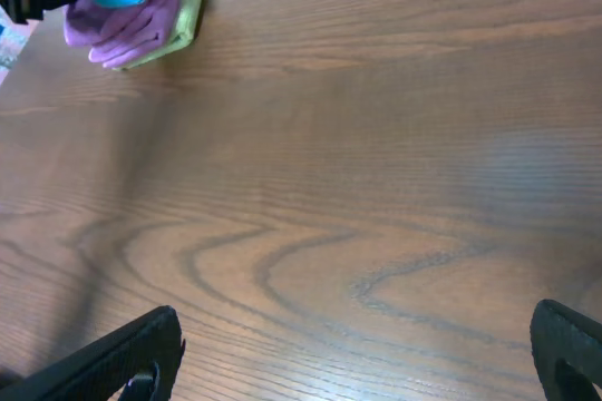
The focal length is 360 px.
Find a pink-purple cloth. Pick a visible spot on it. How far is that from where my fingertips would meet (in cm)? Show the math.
Where the fingertips would meet: pixel (347, 331), depth ≈ 9.5 cm
Pink-purple cloth: pixel (124, 32), depth ≈ 50.4 cm
Ahead = object depth − fingertip depth = 50.4 − 9.5 = 40.9 cm
Right of the fingertips ≈ -31.5 cm
Down from the fingertips ≈ -26.9 cm
Straight-line distance = √(ahead² + right² + down²) = √(40.9² + (-31.5)² + (-26.9)²) = 58.2 cm
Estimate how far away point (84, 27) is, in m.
0.491
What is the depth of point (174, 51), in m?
0.523
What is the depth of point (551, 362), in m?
0.081
